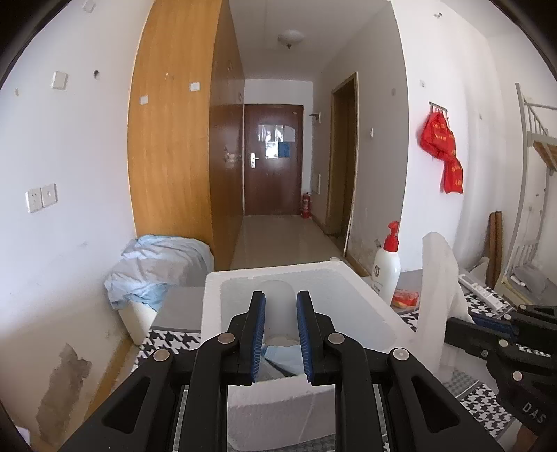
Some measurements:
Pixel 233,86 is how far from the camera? Approx. 1.81 m
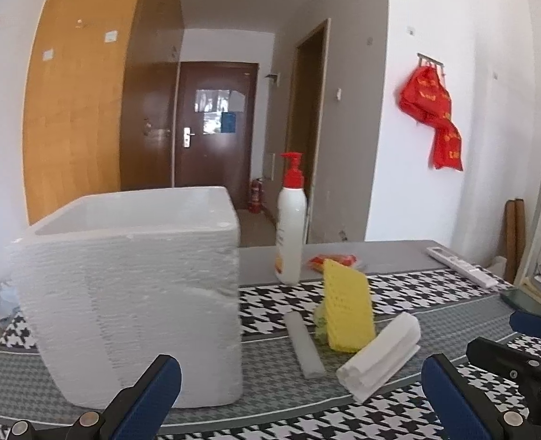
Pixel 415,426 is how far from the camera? Approx. 0.19 m
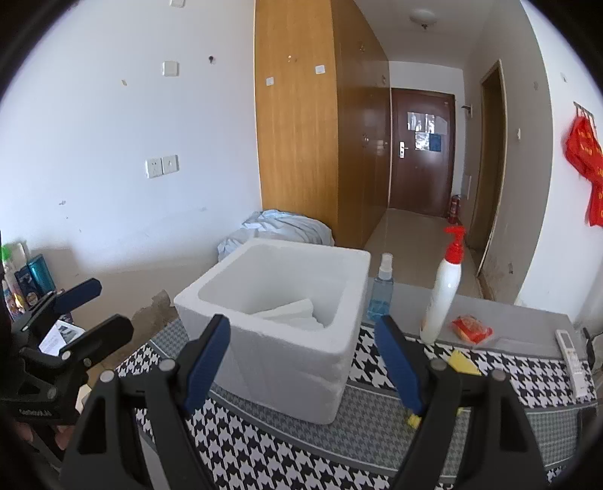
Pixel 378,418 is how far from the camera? Approx. 0.23 m
